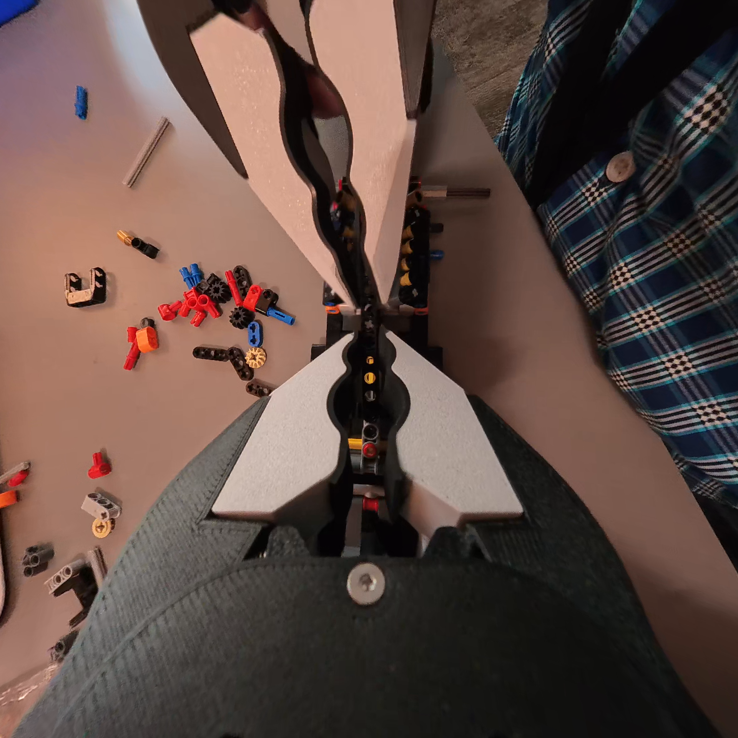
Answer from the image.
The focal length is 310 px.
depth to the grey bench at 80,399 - 21 cm
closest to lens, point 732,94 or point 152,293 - point 732,94
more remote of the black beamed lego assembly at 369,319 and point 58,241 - point 58,241
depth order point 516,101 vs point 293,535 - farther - point 516,101
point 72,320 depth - 22 cm
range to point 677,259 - 11 cm
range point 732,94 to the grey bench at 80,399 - 33 cm
